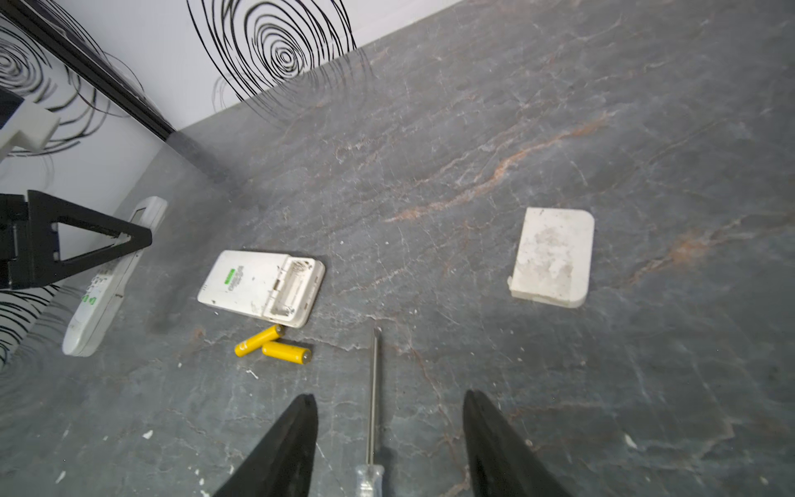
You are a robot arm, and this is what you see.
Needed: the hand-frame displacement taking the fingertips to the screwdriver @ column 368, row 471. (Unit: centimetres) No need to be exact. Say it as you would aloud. left: one centimetre, down: nine centimetres, forward: two centimetres
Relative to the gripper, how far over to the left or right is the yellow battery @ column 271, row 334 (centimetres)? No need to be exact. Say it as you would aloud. left: nine centimetres
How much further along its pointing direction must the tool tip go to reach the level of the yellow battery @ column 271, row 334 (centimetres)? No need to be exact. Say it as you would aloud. eleven centimetres
